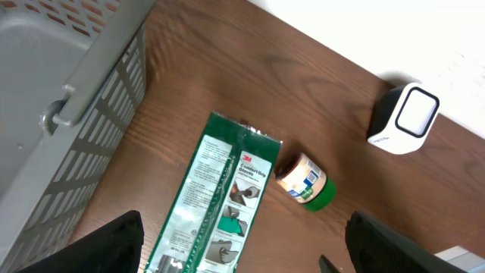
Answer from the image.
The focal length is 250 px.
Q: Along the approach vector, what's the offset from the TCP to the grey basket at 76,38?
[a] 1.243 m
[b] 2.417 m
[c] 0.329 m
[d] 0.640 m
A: [c] 0.329 m
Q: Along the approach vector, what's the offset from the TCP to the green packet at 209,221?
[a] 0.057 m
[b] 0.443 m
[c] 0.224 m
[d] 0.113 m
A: [c] 0.224 m
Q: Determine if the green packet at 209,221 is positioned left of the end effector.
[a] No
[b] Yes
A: [b] Yes
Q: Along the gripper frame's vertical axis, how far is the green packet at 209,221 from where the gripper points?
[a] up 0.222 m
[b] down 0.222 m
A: [b] down 0.222 m
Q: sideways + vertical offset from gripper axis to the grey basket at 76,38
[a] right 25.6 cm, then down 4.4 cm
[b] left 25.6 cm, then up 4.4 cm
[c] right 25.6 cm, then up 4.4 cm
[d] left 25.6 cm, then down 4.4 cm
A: [b] left 25.6 cm, then up 4.4 cm
